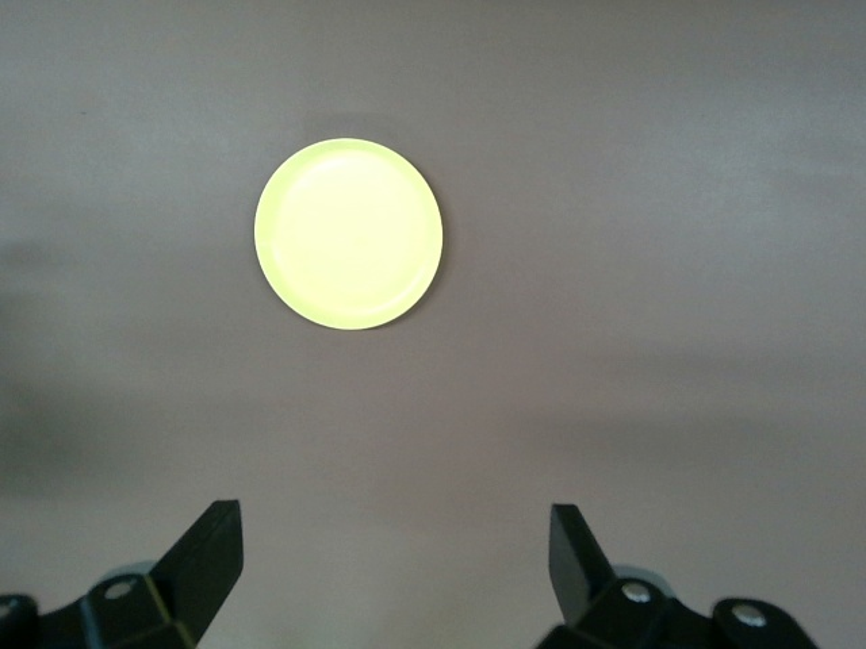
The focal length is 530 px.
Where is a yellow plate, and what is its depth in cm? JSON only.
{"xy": [347, 215], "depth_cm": 52.0}
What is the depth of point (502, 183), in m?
0.516
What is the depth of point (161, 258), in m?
0.539
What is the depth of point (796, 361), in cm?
54.1
